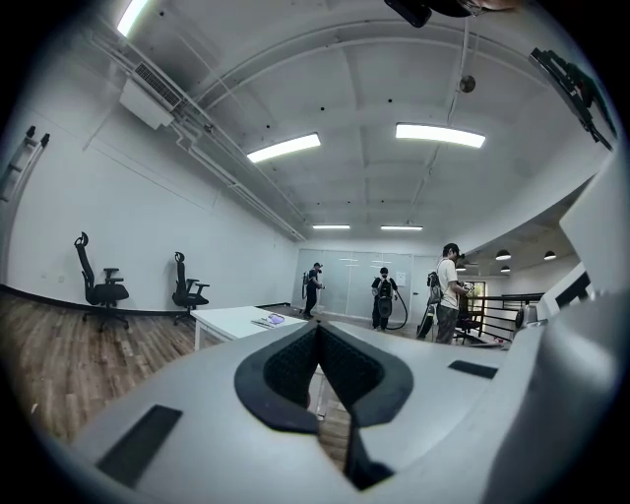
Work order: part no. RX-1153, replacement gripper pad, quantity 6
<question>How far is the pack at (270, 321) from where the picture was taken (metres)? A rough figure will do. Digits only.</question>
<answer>0.8</answer>
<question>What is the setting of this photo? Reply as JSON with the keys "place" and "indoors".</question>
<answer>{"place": "large open office-like room", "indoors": true}</answer>
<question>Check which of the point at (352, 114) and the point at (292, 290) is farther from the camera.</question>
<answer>point at (292, 290)</answer>
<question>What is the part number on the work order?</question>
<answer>RX-1153</answer>
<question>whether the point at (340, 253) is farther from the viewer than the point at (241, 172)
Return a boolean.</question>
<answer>True</answer>
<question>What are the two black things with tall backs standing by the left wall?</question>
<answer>Office chairs</answer>
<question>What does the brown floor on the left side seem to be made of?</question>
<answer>It seems to be made of wood or wood-look planks.</answer>
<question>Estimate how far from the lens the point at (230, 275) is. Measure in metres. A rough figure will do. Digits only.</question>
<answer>3.2</answer>
